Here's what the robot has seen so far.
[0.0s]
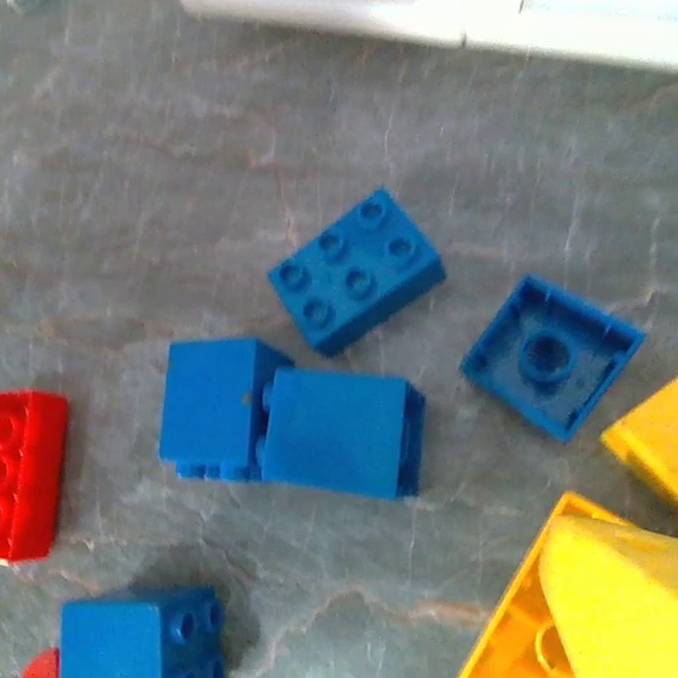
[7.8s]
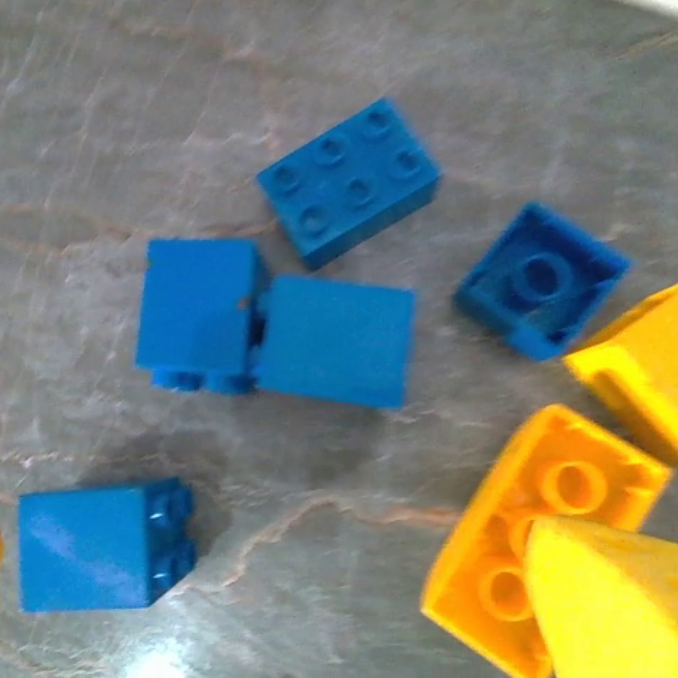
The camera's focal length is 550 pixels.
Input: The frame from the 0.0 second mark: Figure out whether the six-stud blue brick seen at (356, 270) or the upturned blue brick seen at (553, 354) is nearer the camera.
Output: The upturned blue brick, it seems.
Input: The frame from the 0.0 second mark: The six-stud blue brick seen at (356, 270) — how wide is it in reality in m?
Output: Somewhere near 0.047 meters.
